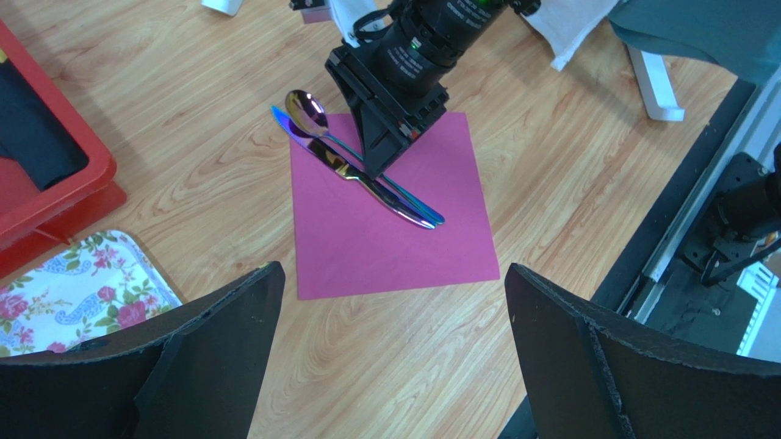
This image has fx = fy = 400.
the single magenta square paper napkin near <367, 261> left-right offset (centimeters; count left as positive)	2.9
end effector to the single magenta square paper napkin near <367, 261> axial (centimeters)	14.0
